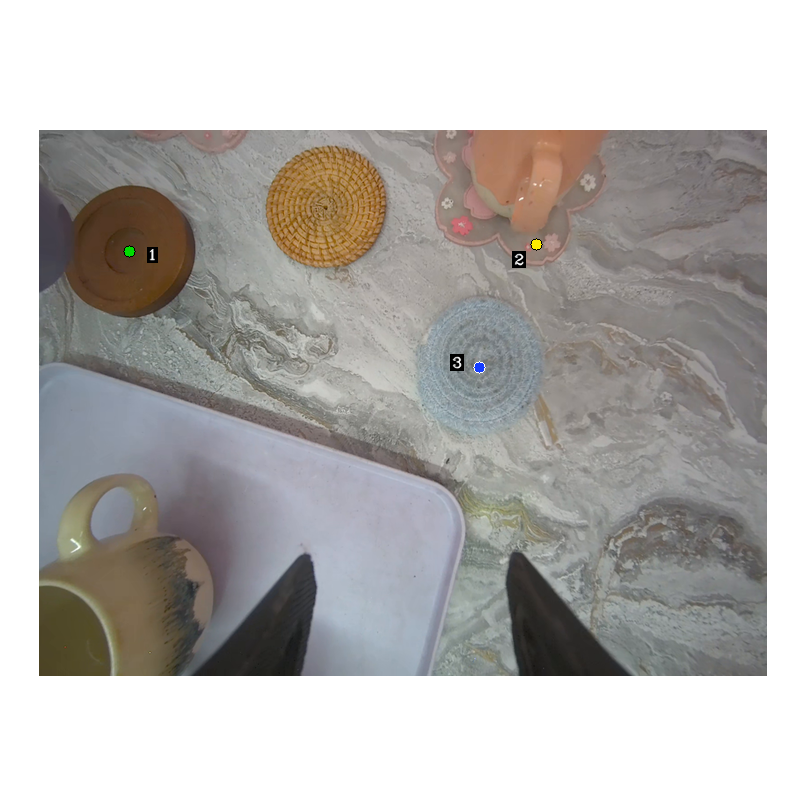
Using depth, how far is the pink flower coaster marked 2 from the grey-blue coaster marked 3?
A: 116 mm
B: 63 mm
A
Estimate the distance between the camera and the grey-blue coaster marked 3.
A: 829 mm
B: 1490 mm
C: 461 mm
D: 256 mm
D
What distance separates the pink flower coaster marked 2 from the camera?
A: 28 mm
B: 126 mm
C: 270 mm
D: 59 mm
C
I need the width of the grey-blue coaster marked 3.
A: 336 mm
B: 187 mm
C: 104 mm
C
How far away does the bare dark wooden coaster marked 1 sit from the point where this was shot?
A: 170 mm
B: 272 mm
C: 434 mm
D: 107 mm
B
